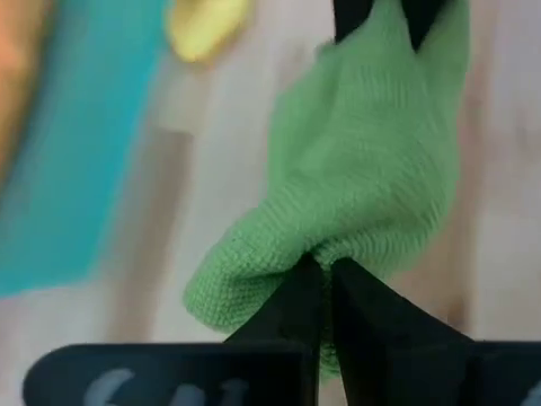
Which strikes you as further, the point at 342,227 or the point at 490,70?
the point at 490,70

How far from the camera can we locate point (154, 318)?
215 mm

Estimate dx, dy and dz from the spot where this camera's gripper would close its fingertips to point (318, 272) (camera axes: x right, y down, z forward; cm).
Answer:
(-0.4, -0.3, -1.8)

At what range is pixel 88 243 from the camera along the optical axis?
0.772ft

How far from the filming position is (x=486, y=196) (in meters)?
0.195

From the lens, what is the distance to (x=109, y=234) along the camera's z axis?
235 mm

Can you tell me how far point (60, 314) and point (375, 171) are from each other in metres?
0.218

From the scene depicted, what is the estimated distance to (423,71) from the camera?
0.109 meters

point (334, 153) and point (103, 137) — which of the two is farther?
point (103, 137)

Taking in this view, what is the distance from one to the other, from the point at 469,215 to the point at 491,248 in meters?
0.021

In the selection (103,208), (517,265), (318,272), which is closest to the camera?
(318,272)

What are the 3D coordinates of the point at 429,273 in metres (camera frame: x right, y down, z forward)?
(0.086, 0.038, 0.191)

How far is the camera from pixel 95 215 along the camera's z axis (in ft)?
0.781

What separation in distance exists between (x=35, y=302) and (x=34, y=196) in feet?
0.230

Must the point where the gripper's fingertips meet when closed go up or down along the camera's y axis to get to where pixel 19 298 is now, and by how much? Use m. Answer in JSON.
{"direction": "down", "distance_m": 0.040}

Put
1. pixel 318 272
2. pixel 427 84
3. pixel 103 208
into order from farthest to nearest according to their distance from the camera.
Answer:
pixel 103 208 > pixel 427 84 > pixel 318 272

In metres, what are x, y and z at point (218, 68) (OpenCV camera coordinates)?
(-0.035, -0.092, 0.251)

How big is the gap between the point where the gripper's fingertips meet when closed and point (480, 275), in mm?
124

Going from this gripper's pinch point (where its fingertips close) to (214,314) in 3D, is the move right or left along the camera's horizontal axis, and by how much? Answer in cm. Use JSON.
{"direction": "left", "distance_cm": 3.1}

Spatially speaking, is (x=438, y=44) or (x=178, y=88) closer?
(x=438, y=44)

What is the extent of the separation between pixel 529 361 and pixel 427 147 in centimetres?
8.3

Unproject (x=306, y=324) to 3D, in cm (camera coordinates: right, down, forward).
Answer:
(0.6, 2.1, 6.4)

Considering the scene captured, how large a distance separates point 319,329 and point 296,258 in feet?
0.084

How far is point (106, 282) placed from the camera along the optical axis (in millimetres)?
227

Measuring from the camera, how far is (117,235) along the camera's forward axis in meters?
0.234

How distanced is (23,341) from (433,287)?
245 mm

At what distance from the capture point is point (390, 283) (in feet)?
0.634
